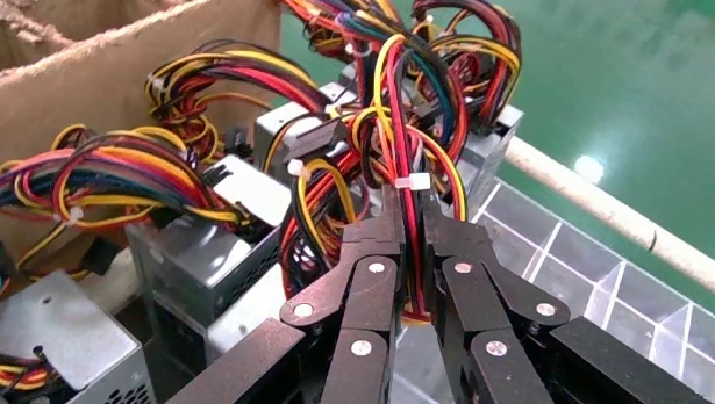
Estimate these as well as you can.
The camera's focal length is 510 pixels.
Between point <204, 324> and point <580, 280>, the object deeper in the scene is point <580, 280>.
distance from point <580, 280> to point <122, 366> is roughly 43.8 cm
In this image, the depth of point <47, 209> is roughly 26.0 cm.
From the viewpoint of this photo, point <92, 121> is 33.0 cm away.
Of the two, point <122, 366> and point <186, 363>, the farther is point <186, 363>.
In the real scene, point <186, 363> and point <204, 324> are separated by 8.0 cm, point to point.
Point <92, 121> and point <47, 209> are 9.1 cm apart.
